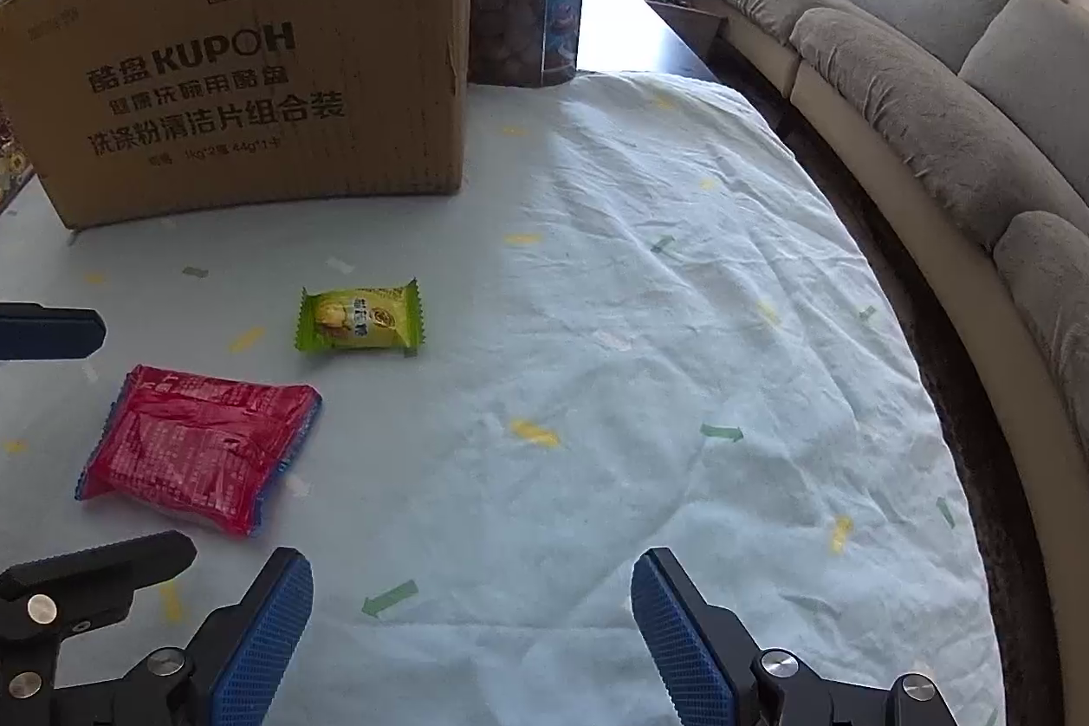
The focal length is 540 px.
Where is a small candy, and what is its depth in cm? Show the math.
Position in the image: (346, 317)
Opposite edges: (299, 316), (421, 314)
Apparent size = sqrt((421 - 299)^2 + (316 - 314)^2) = 122 px
True size ≈ 4.2 cm
Depth = focal length * true size / apparent size = 540 * 4.2 / 122 = 18.6 cm
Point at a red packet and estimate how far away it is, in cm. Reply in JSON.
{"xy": [202, 446], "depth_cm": 14.4}
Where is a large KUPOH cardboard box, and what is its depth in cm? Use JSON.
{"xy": [269, 48], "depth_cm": 16.1}
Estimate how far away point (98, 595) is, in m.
0.095
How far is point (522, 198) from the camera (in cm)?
23.2
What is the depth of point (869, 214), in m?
0.854
